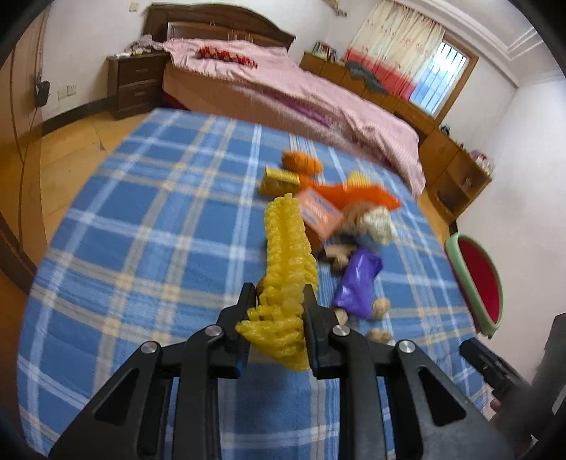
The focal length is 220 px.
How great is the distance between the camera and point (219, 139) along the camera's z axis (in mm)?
297

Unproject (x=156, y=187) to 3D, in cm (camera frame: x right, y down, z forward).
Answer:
(-12.9, -4.9, 19.8)

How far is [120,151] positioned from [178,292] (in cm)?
21.1

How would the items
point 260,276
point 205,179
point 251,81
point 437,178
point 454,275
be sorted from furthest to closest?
point 437,178 > point 251,81 > point 454,275 > point 205,179 > point 260,276

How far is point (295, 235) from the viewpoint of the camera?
4.63 inches

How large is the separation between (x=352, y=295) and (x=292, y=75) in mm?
1753

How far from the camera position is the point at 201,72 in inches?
39.22

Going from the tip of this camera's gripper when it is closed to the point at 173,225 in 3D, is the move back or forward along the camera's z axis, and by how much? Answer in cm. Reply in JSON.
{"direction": "forward", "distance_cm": 4.8}

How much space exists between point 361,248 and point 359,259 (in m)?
0.018

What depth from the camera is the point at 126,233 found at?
155 millimetres

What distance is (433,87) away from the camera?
2.189 metres

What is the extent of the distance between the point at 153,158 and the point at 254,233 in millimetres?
162

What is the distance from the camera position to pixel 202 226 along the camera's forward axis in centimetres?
18.9

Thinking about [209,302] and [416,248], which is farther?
[416,248]

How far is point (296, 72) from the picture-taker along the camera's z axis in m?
1.656

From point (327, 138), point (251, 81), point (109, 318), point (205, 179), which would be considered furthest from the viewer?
point (251, 81)

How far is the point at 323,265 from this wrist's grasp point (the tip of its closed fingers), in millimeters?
90

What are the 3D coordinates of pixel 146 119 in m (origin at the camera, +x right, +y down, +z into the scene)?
(-0.224, -0.191, 0.276)

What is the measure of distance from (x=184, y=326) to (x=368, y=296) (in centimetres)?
15.5

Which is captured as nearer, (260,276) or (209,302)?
(209,302)

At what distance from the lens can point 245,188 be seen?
0.800 ft

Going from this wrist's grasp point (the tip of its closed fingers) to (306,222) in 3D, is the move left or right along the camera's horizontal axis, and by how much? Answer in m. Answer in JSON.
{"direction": "right", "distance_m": 0.021}

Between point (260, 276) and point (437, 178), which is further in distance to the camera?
point (437, 178)

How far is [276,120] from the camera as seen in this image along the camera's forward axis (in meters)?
0.918

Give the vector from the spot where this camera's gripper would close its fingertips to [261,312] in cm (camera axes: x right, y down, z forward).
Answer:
(-0.8, -0.1, -4.1)

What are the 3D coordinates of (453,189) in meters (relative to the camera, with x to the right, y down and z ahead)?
(2.154, -0.553, 2.034)

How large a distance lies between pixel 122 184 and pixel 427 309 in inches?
15.30
